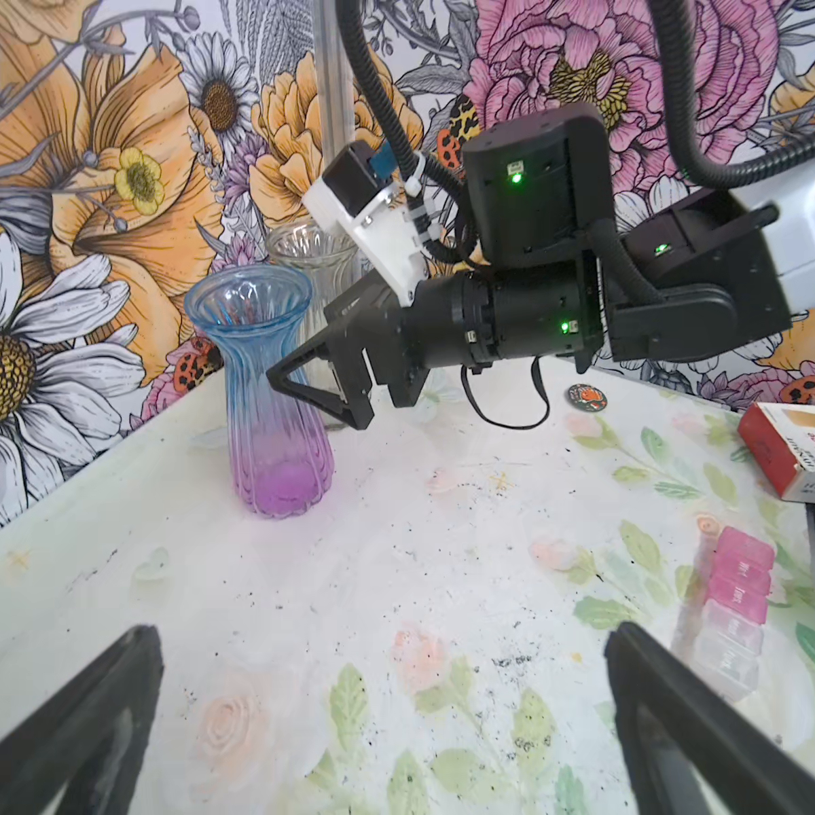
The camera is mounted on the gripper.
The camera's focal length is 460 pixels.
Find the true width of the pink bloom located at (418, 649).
41 millimetres, roughly.

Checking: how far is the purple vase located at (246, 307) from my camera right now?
The camera is 390 millimetres from the purple vase located at (246, 307).

